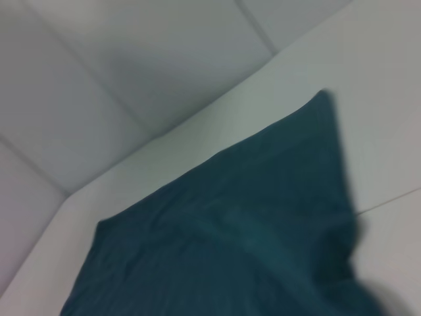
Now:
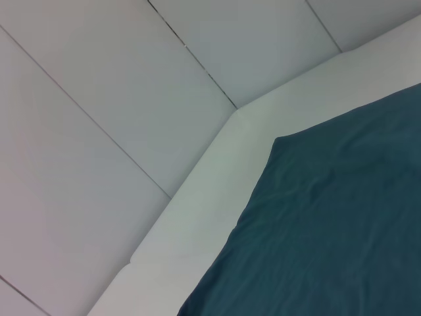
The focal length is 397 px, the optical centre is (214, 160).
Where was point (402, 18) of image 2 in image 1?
[197, 107]
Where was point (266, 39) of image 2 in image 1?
[86, 128]
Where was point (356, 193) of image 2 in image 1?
[158, 263]
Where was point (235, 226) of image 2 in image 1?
out of view
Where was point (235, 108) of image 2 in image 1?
[67, 195]
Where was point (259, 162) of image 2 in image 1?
[84, 249]
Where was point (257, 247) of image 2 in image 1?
out of view
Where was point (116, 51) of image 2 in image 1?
out of view
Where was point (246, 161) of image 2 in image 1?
[72, 249]
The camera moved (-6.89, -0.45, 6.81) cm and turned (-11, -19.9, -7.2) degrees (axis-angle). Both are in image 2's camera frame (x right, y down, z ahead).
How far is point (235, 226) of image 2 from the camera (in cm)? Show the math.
Same point in image 1: out of view, so can't triangulate
Depth: about 65.9 cm
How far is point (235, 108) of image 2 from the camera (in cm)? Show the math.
Same point in image 1: (67, 195)
Lens distortion: small
Corrected for the turn = (67, 195) rotated by (11, 19.9, 7.2) degrees = (213, 109)
Disparity in x = 213 - 235 = -22 px
Pixels from centre = 213 - 214 = -1 px
Depth = (focal length * move right - pixels from centre * move ahead) / disparity = (397 * (-6.89) - (-1) * 6.81) / (-22) = (-2735.33 - (-6.81)) / (-22) = -2728.52 / (-22) = 124.0 cm
